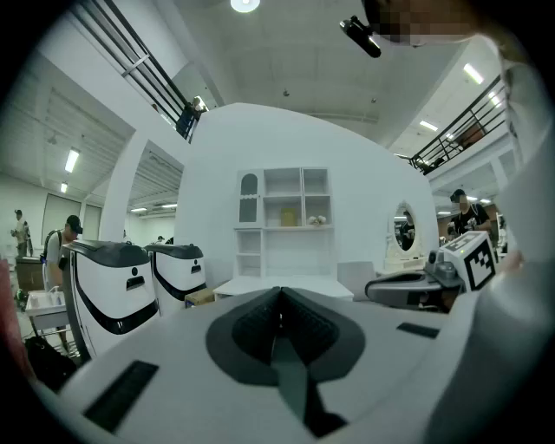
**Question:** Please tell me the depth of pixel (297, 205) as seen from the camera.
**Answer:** Close to 1.43 m.

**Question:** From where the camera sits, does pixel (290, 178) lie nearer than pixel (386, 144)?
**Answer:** yes

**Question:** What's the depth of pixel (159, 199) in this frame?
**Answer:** 3.16 m or so.

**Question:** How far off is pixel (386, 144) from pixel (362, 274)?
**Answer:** Around 5.34 m, point to point.

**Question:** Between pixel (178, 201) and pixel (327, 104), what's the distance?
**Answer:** Somewhere around 5.52 m.

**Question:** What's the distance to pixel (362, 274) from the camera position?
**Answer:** Looks like 1.23 m.

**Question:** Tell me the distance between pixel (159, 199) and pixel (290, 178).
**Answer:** approx 4.11 m

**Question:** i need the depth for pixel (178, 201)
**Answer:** 1.70 m.

